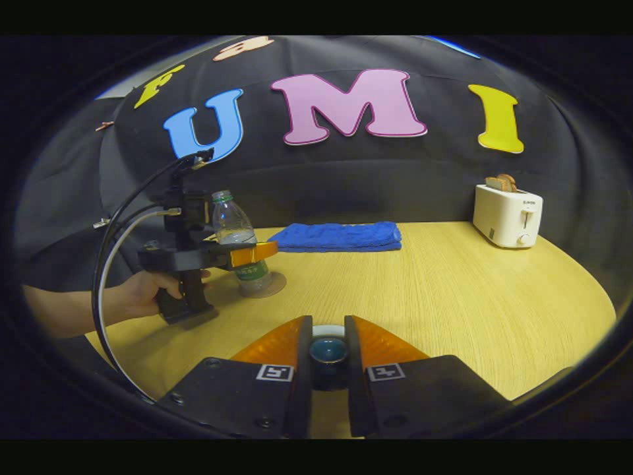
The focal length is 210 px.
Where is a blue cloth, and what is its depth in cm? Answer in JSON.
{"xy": [303, 238], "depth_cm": 58.7}
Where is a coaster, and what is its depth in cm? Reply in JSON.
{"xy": [277, 284], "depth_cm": 41.1}
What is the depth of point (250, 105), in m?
0.470
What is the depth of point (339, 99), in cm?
45.2
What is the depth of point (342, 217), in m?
0.663
